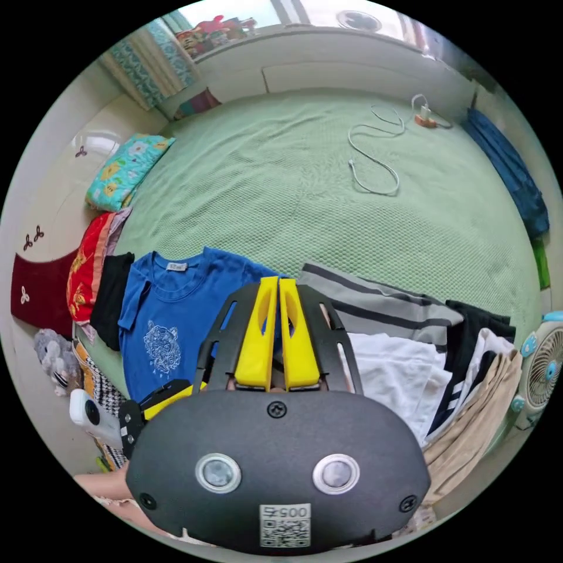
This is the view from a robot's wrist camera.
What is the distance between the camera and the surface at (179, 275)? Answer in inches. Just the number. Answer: 12.5
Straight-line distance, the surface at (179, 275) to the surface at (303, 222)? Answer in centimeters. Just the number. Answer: 28.2
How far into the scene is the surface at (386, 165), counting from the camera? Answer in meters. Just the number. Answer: 0.289
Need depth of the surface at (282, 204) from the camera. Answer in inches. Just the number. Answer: 12.2
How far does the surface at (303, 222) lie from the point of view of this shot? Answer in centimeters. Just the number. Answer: 29.4
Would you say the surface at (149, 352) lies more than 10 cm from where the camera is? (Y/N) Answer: Y
